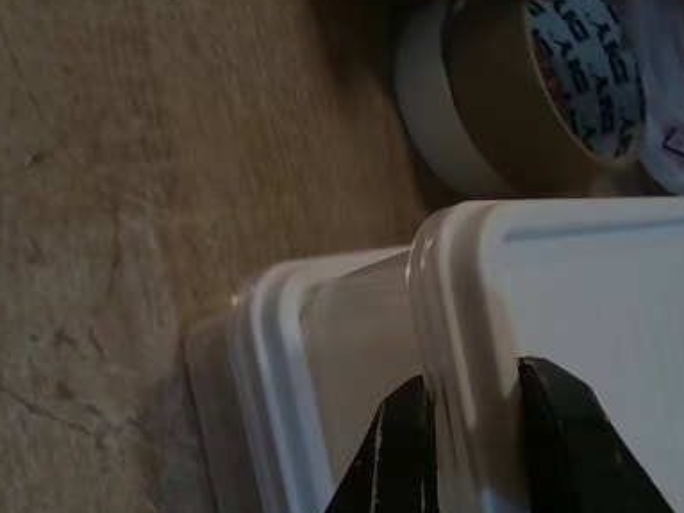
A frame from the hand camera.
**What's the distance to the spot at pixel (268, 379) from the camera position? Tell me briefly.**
In camera coordinates, the spot at pixel (268, 379) has a depth of 5.7 in.

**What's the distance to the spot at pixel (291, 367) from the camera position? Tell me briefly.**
In camera coordinates, the spot at pixel (291, 367) has a depth of 5.7 in.

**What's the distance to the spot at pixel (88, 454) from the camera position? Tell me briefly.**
In camera coordinates, the spot at pixel (88, 454) has a depth of 6.7 in.

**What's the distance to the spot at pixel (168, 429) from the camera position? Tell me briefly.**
In camera coordinates, the spot at pixel (168, 429) has a depth of 7.3 in.

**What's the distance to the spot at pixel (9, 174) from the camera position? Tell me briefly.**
In camera coordinates, the spot at pixel (9, 174) has a depth of 6.9 in.

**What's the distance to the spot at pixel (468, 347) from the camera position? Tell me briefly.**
In camera coordinates, the spot at pixel (468, 347) has a depth of 4.2 in.

